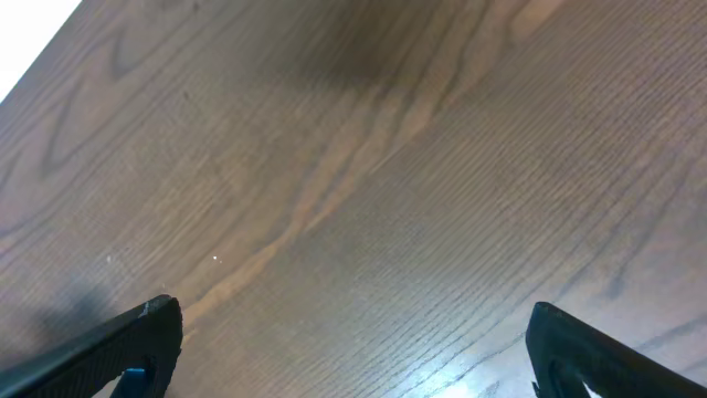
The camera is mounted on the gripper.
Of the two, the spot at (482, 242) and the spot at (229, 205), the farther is the spot at (229, 205).
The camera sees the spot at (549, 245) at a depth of 0.26 meters.
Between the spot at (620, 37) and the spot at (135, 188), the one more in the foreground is the spot at (620, 37).
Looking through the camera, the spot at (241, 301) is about 0.32 meters away.
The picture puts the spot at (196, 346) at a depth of 0.33 meters.
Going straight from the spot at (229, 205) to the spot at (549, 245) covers 0.27 meters.
